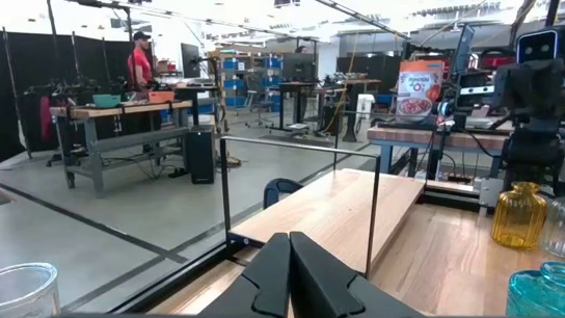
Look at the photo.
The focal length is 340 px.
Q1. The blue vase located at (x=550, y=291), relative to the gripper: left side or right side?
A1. The answer is right.

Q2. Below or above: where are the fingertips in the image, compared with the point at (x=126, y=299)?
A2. In the image, the fingertips are above the point at (x=126, y=299).

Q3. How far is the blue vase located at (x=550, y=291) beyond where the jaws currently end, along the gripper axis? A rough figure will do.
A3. 14 cm more.

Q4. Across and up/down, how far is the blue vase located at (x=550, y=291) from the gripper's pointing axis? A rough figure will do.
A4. It's 24 cm to the right and 12 cm down.

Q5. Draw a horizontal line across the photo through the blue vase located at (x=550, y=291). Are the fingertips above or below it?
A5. In the photo, the fingertips are above the blue vase located at (x=550, y=291).

